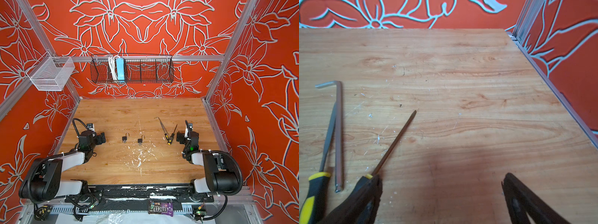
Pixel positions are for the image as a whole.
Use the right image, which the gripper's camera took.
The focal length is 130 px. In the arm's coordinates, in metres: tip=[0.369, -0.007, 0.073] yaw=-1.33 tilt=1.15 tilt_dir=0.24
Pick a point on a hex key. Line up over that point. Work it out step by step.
Hex key: pixel (338, 135)
Going straight down, the gripper lands at: (441, 192)
Gap right in the image ≈ -0.139 m
Gap up in the image ≈ 0.061 m
Image right, in the arm's axes = (cos(yaw), sin(yaw)) = (cos(-1.33), sin(-1.33)) = (0.238, -0.971)
Image up, in the arm's axes = (-sin(yaw), cos(yaw)) = (0.971, 0.238)
Move = gap right × image right + gap up × image up = -0.139 × (0.238, -0.971) + 0.061 × (0.971, 0.238) = (0.026, 0.149) m
Target = tip + move = (0.369, -0.007) + (0.026, 0.149) = (0.395, 0.142) m
Distance to move = √(0.026² + 0.149²) = 0.151 m
Lined up already (within 0.02 m)? 0.151 ≥ 0.02, so no
